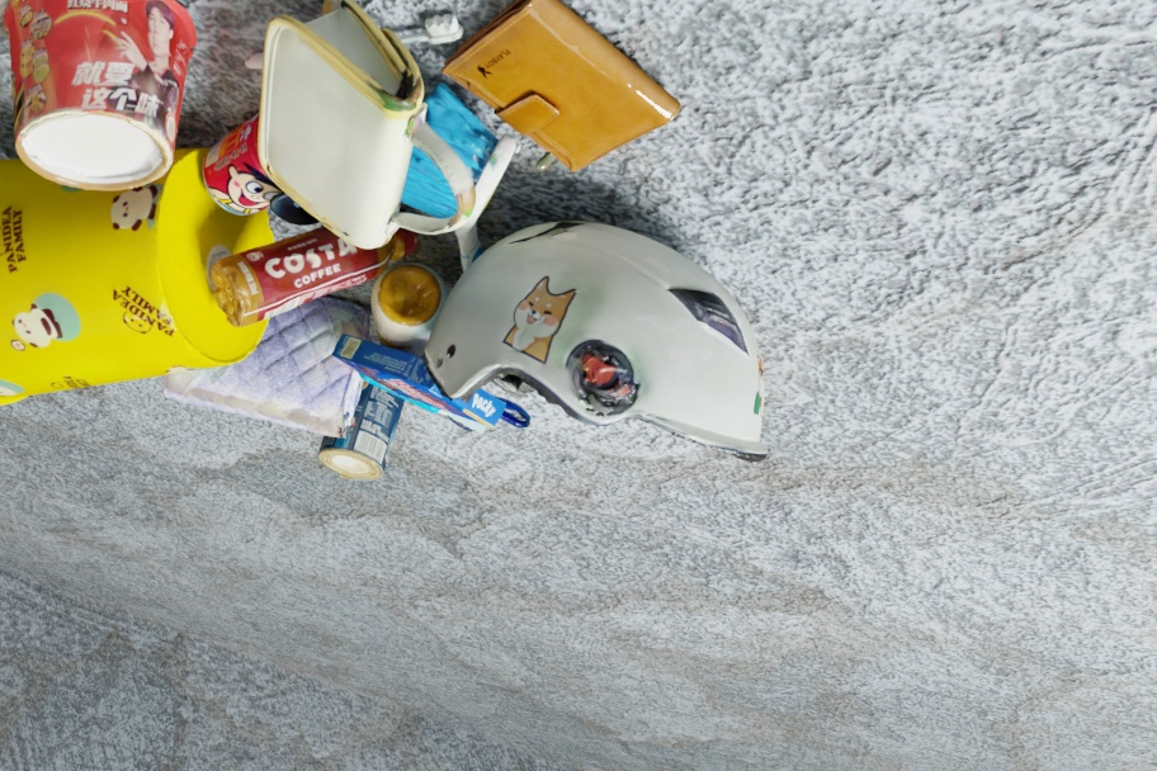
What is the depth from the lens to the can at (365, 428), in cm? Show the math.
Edge pixels: (375, 385), (345, 477)
Actual size across the view ≈ 10.7 cm
Size in pixels = √((375 - 345)² + (477 - 385)²) = 97 px
Focal length ≈ 1160 px
Depth = focal length · actual size / size in pixels = 1160 · 10.7 / 97 = 128.0 cm
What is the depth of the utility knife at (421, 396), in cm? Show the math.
Edge pixels: (355, 362), (495, 425)
Actual size across the view ≈ 15.9 cm
Size in pixels = √((495 - 355)² + (425 - 362)²) = 154 px
Depth = focal length · actual size / size in pixels = 1160 · 15.9 / 154 = 119.8 cm
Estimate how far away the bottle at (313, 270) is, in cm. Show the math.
Edge pixels: (214, 298), (415, 235)
Actual size across the view ≈ 17.5 cm
Size in pixels = √((415 - 214)² + (298 - 235)²) = 211 px
Depth = focal length · actual size / size in pixels = 1160 · 17.5 / 211 = 96.2 cm
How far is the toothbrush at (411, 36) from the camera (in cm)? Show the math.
Edge pixels: (244, 60), (464, 30)
Actual size across the view ≈ 15.7 cm
Size in pixels = √((464 - 244)² + (60 - 30)²) = 222 px
Depth = focal length · actual size / size in pixels = 1160 · 15.7 / 222 = 82.0 cm
